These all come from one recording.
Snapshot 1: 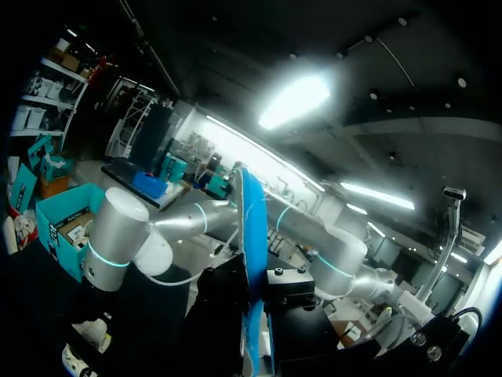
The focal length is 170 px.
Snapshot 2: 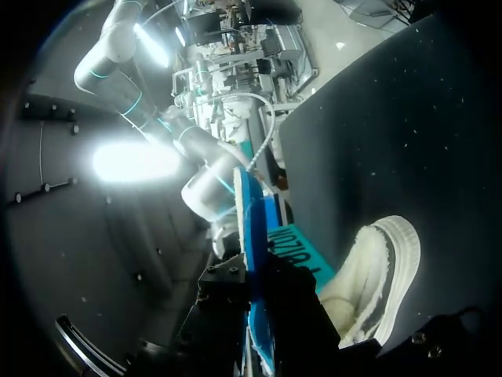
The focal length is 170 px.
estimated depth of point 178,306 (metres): 2.6
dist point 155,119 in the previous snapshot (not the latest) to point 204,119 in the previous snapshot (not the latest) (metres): 4.7
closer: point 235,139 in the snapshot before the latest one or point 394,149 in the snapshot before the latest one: point 394,149 in the snapshot before the latest one
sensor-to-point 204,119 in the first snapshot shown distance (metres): 5.6
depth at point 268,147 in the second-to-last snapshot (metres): 5.7
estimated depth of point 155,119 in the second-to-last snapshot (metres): 1.4
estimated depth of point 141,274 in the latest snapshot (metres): 2.2
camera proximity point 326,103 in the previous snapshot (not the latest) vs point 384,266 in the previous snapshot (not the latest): point 326,103 in the previous snapshot (not the latest)
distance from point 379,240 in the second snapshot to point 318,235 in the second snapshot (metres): 0.3
